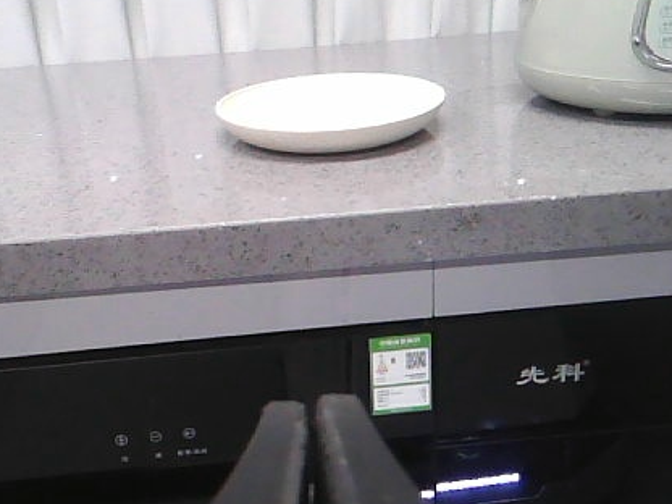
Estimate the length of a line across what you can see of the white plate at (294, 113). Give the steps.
Real size ≈ 18.9 cm
Endpoints: (215, 113), (435, 113)
Apparent size = 435 - 215 = 220 px
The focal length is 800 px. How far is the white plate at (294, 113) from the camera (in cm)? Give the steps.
Depth = focal length × real size / apparent size = 800 × 18.9 / 220 = 68.7 cm
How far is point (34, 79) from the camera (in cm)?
99.7
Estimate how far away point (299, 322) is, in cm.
55.5
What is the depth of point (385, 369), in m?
0.576
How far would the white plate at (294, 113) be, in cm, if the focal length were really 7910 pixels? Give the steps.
Depth = focal length × real size / apparent size = 7910 × 18.9 / 220 = 679.5 cm
